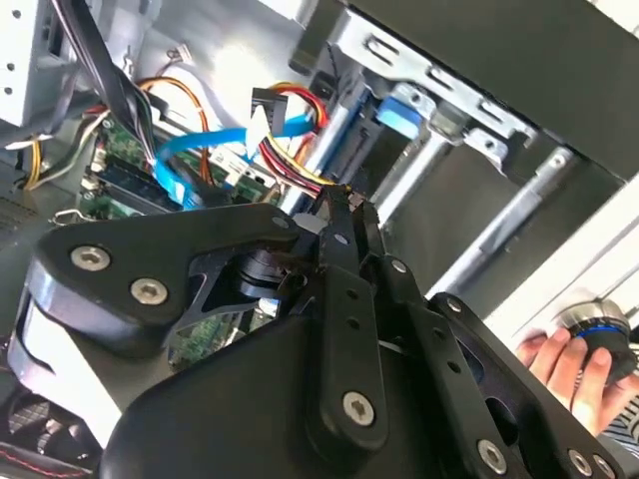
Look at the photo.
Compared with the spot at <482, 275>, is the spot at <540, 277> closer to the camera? no
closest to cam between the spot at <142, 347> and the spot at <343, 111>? the spot at <142, 347>
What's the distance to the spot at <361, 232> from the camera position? approx. 14.1 centimeters
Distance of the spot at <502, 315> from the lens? approx. 40.4 centimeters
